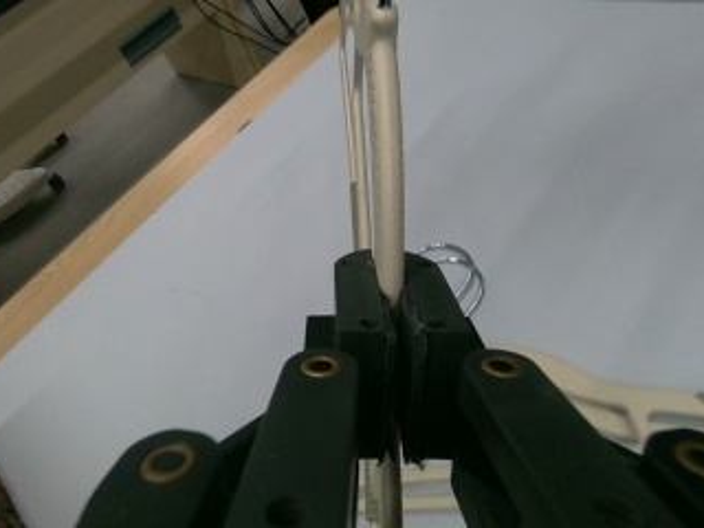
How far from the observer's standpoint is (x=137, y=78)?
213.6cm

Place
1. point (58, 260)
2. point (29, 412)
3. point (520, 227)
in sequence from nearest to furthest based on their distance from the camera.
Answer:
1. point (520, 227)
2. point (29, 412)
3. point (58, 260)

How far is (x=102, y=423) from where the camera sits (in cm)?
31.8

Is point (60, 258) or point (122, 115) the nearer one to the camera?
point (60, 258)

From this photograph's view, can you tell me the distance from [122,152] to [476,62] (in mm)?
1674

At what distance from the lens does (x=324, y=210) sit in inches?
15.07

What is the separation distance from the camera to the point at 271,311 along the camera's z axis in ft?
1.101

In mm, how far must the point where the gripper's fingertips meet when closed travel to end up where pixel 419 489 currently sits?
168

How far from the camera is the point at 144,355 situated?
345mm

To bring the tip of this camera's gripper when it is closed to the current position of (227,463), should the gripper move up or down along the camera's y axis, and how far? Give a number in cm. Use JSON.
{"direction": "down", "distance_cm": 1.8}

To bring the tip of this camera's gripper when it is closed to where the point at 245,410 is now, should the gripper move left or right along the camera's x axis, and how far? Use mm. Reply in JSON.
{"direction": "left", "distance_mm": 72}

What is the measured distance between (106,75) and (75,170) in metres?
0.611

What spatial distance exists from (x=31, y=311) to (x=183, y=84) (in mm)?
1763

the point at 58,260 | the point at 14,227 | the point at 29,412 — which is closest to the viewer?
the point at 29,412

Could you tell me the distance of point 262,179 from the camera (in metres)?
0.428

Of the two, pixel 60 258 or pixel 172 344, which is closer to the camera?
pixel 172 344

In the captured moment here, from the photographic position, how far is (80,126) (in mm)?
2013

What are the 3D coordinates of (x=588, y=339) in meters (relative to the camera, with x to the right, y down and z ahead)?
(0.128, 0.041, 0.264)

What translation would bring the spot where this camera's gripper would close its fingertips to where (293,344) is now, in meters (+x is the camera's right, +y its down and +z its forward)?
(-0.044, 0.046, 0.200)

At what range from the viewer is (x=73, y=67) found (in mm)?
1269

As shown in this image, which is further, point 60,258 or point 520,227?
point 60,258

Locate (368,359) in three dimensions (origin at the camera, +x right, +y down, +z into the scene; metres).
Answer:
(0.003, 0.016, 0.080)

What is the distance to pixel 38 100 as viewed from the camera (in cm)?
123.5

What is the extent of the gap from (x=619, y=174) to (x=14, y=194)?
1871 mm

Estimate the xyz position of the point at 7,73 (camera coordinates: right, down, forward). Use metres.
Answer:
(-0.870, -0.482, 1.163)

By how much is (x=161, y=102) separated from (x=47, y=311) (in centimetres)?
173.0

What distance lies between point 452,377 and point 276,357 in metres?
0.245
